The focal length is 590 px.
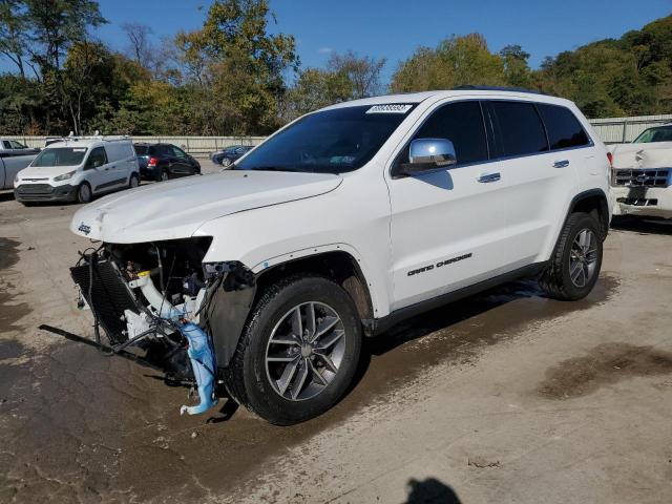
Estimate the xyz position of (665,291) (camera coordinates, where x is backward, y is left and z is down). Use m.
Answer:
(-6.14, -3.45, 0.41)

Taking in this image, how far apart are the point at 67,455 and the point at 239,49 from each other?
50.9 metres

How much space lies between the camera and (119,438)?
136 inches

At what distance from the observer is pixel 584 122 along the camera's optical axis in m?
5.75

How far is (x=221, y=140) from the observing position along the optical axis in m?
50.1

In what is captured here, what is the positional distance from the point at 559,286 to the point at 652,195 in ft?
14.5

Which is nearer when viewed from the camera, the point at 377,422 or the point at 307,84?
the point at 377,422

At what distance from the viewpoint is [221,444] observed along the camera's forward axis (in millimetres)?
3365

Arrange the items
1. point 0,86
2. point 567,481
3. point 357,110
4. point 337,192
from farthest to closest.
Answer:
point 0,86 → point 357,110 → point 337,192 → point 567,481

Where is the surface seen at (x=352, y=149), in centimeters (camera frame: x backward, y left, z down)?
(-401, -11, -70)

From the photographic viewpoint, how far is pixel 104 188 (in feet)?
56.2

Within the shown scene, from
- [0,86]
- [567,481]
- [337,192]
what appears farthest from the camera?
[0,86]

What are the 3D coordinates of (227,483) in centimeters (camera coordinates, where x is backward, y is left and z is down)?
(-298, 55, 118)

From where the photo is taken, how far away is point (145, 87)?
5459cm

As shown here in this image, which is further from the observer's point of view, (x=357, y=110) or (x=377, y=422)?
(x=357, y=110)

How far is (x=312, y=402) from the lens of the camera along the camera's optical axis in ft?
11.5

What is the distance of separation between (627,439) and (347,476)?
1569mm

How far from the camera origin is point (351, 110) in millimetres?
4543

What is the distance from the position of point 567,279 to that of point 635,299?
95 centimetres

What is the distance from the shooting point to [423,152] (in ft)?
12.0

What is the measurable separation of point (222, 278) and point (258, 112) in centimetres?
5162

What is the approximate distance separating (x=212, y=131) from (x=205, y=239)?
175ft

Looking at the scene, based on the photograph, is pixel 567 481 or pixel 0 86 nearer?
pixel 567 481
